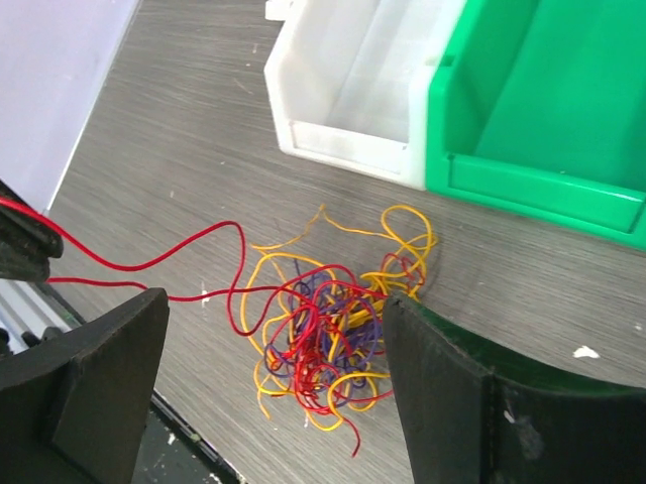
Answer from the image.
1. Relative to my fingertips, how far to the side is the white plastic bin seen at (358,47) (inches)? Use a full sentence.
The off-center distance of the white plastic bin seen at (358,47) from the gripper centerline is 2.7 in right.
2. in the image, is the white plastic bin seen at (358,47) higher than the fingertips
Yes.
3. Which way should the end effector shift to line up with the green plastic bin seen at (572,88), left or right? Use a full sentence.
To line up with the green plastic bin seen at (572,88), the gripper must shift right.
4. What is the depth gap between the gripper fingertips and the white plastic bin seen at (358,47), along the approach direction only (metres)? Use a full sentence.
The along-axis distance from the fingertips to the white plastic bin seen at (358,47) works out to 0.269 m.
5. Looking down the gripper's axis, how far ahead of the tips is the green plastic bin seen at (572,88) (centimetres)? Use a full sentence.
Only counting the approach direction, the green plastic bin seen at (572,88) is forward of the fingertip plane by 15.7 cm.
